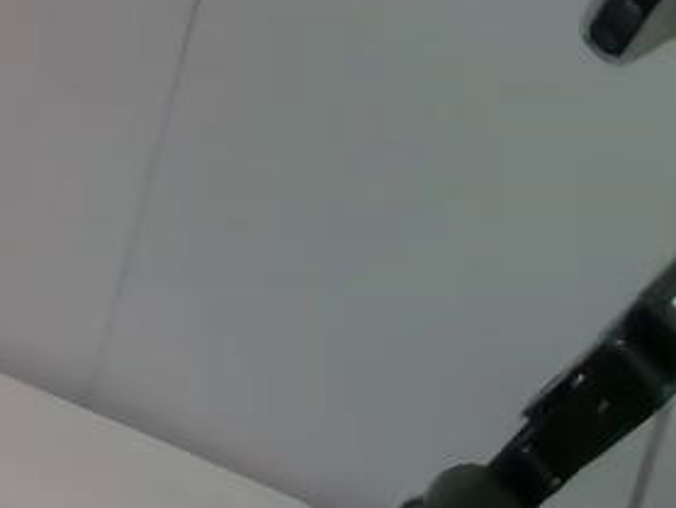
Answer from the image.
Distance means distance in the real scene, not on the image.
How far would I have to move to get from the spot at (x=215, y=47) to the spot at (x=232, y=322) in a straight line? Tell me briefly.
Looks like 0.174 m.
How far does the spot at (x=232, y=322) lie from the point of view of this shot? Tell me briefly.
Approximately 0.941 m.
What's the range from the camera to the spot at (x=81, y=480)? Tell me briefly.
It's roughly 0.841 m from the lens.
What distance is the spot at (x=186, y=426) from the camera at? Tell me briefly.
Estimated at 0.955 m.
